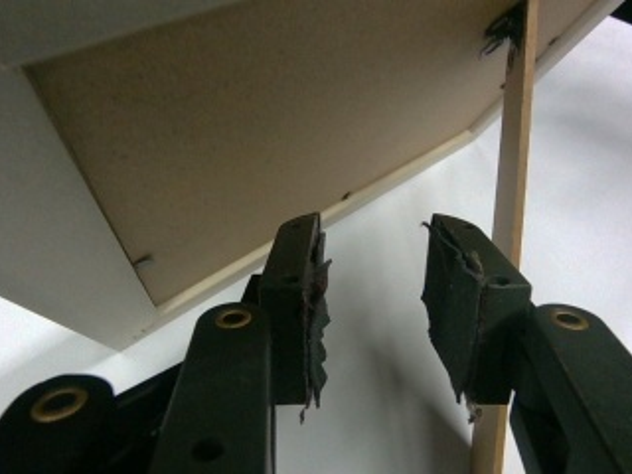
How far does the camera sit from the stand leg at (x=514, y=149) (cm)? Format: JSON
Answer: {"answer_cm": 12.7}
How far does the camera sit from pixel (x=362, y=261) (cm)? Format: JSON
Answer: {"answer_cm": 23.1}
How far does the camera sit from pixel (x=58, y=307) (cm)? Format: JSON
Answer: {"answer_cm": 11.7}
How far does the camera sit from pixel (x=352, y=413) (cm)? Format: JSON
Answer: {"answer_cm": 18.6}
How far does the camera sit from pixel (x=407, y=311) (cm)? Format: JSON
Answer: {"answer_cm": 21.5}
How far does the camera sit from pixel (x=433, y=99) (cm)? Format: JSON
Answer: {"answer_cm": 17.7}
